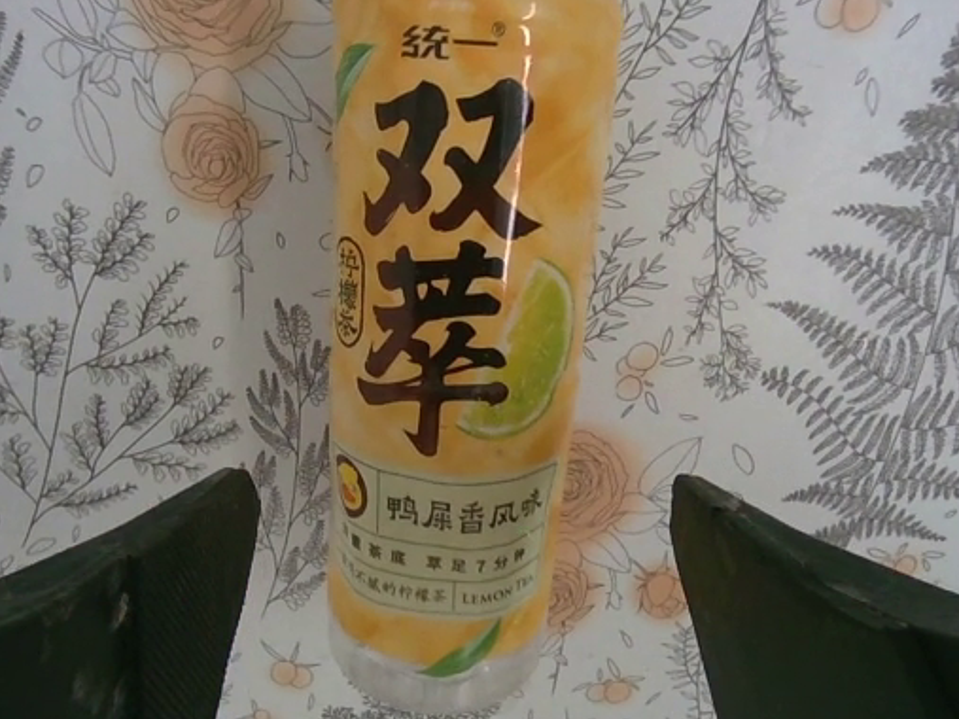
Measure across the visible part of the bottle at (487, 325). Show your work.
True size ≈ 5.6 cm
Edges: (336, 324), (584, 327)
Size in pixels = √((584 - 336)² + (327 - 324)²) = 248 px
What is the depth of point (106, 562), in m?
0.096
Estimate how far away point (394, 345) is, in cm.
15.7
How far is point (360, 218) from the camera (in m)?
0.154
